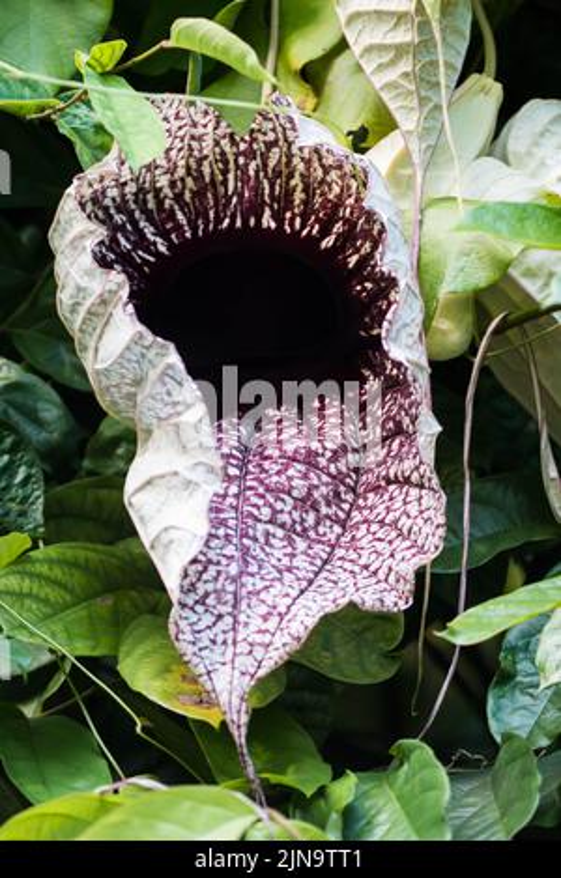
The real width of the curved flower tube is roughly 0.125 meters.
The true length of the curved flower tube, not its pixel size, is 0.260 meters.
